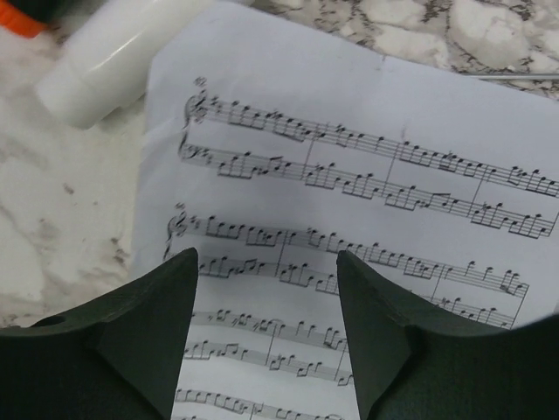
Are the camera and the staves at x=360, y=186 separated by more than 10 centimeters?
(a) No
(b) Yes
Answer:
(b) Yes
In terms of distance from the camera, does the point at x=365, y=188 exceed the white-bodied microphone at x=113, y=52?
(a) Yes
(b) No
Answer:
(a) Yes
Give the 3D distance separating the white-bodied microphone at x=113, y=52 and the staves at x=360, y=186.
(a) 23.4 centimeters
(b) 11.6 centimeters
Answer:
(b) 11.6 centimeters
